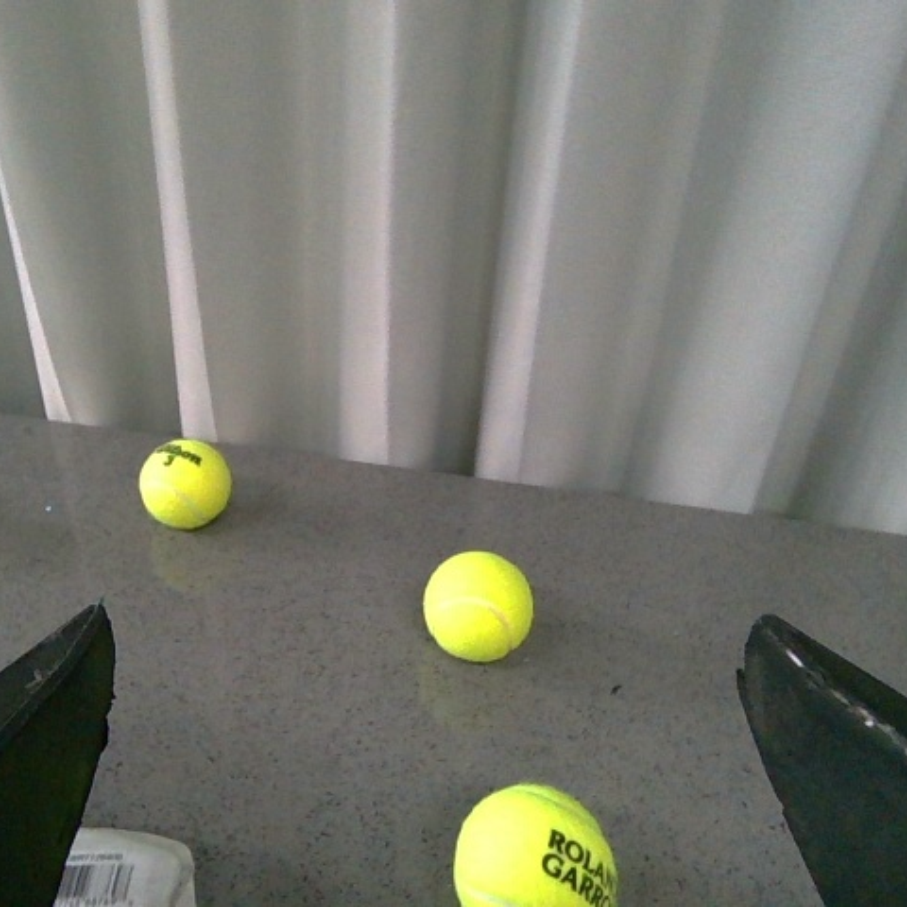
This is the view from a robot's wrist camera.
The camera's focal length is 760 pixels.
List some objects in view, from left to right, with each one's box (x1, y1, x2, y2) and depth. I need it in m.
- yellow tennis ball: [138, 438, 232, 529], 0.555 m
- yellow tennis ball: [423, 552, 533, 663], 0.445 m
- yellow tennis ball: [454, 784, 618, 907], 0.300 m

